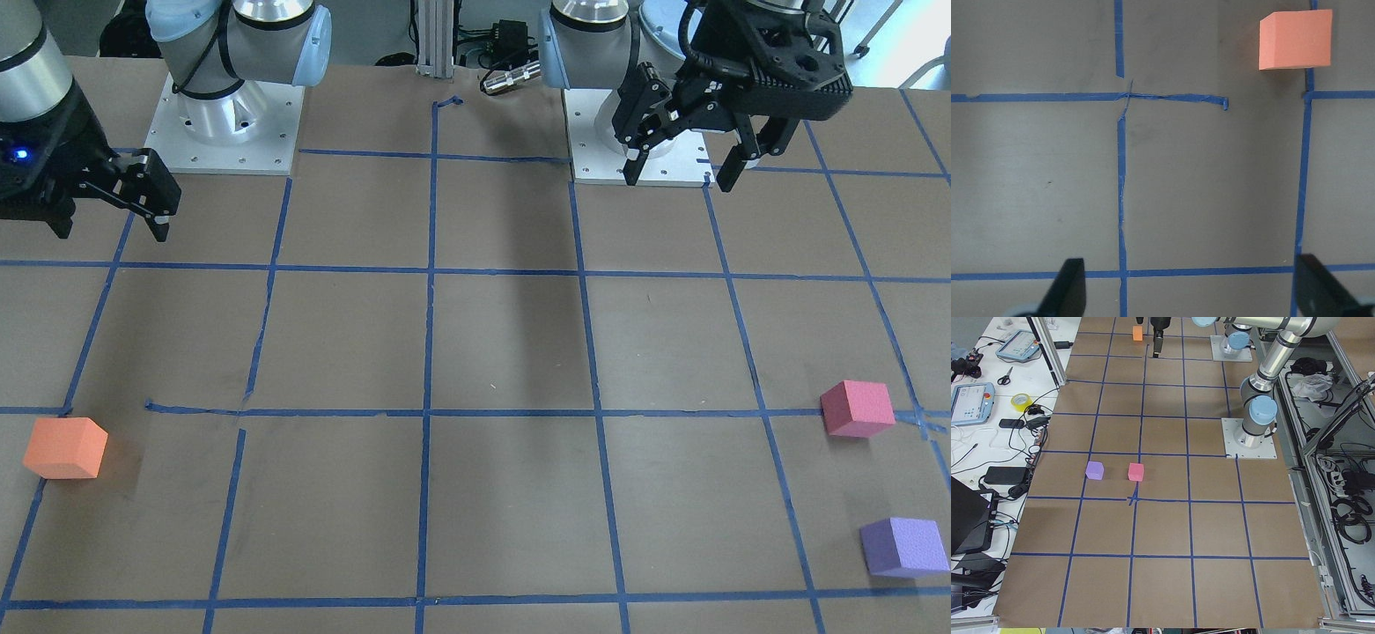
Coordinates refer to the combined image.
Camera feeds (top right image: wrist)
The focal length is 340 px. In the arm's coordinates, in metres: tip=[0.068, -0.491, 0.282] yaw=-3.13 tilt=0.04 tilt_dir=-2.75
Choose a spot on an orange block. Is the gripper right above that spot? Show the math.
Orange block: at (1296, 39)
Going straight down, the gripper lands at: (1164, 165)
Gap right in the picture ~ 0.140 m
Gap up in the picture ~ 0.144 m
Picture right, in the arm's axes = (cos(yaw), sin(yaw)) = (cos(-3.13), sin(-3.13)) = (-1.000, -0.012)
Picture up, in the arm's axes = (-sin(yaw), cos(yaw)) = (0.012, -1.000)
Move = gap right * picture right + gap up * picture up = 0.140 * (-1.000, -0.012) + 0.144 * (0.012, -1.000) = (-0.138, -0.146) m
Goal = tip + move = (0.068, -0.491) + (-0.138, -0.146) = (-0.070, -0.637) m
Length of the move = sqrt((-0.138)**2 + (-0.146)**2) = 0.201 m
Lined up (within 0.02 m)? 0.201 >= 0.02, so no
